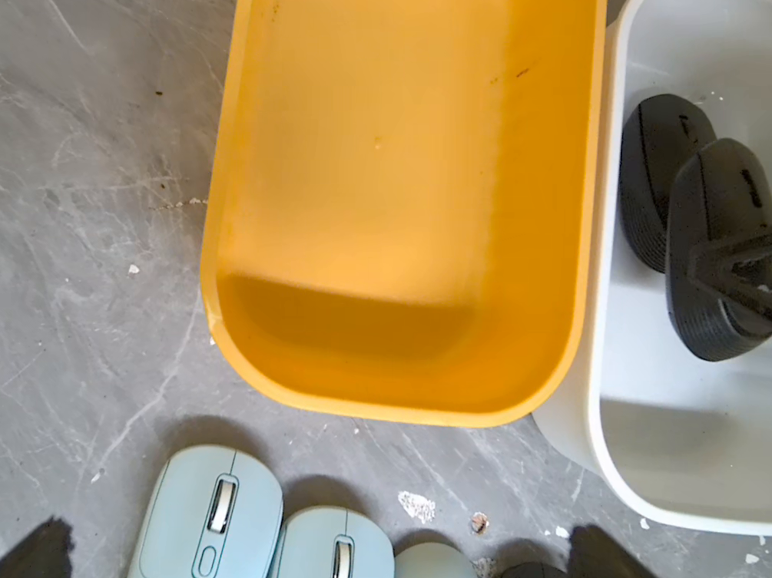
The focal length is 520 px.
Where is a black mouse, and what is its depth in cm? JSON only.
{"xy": [667, 130], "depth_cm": 28.2}
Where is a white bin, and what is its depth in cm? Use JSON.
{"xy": [729, 447], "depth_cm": 29.2}
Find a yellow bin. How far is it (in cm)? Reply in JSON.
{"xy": [395, 262], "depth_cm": 27.0}
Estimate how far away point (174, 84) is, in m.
0.26
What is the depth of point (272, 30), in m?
0.26
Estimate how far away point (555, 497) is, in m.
0.28
